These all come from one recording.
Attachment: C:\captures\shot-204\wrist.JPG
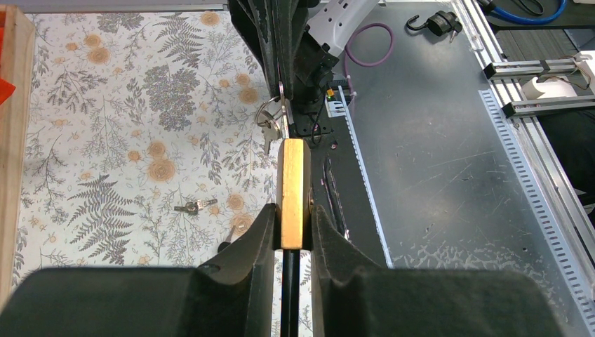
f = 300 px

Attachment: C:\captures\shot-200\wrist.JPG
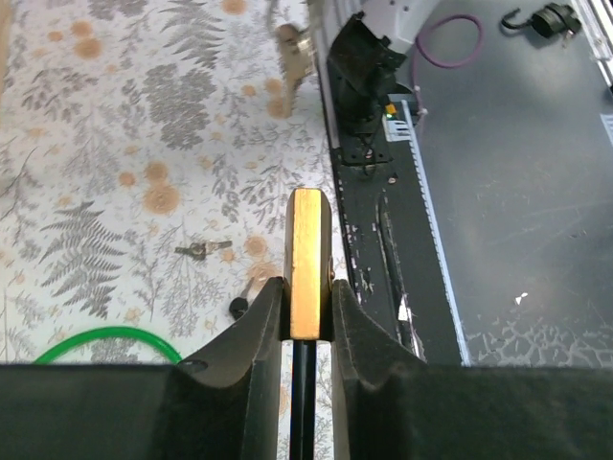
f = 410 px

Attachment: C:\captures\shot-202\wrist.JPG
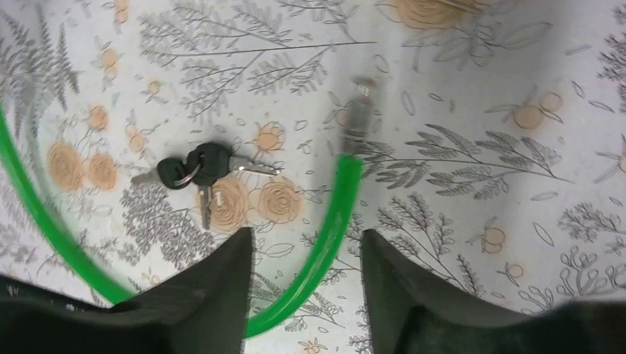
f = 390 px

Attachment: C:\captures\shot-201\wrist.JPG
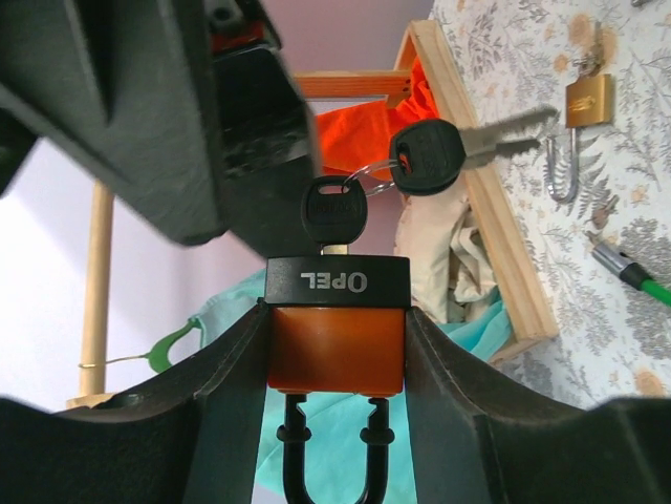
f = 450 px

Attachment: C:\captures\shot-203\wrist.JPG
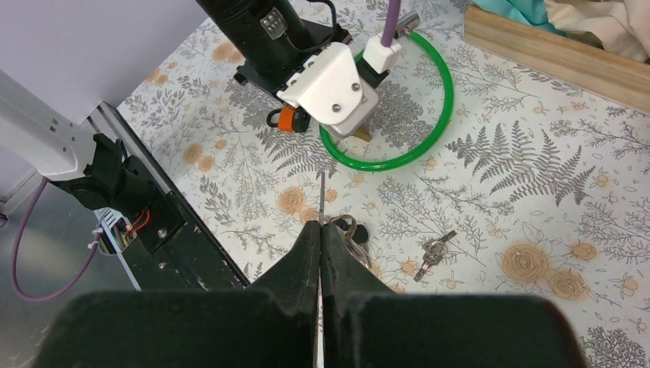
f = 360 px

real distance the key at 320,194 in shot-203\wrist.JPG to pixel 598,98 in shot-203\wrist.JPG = 34.9 centimetres
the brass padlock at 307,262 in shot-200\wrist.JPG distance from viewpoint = 11.9 centimetres
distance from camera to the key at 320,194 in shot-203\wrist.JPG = 48.7 centimetres
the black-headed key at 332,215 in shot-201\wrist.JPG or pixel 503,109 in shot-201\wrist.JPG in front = The black-headed key at 332,215 in shot-201\wrist.JPG
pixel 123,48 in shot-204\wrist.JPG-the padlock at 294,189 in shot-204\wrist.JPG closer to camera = The padlock at 294,189 in shot-204\wrist.JPG
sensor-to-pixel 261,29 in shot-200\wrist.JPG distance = 67.2 centimetres
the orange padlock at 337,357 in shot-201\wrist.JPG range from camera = 13.1 centimetres
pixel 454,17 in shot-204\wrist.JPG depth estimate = 75.3 centimetres
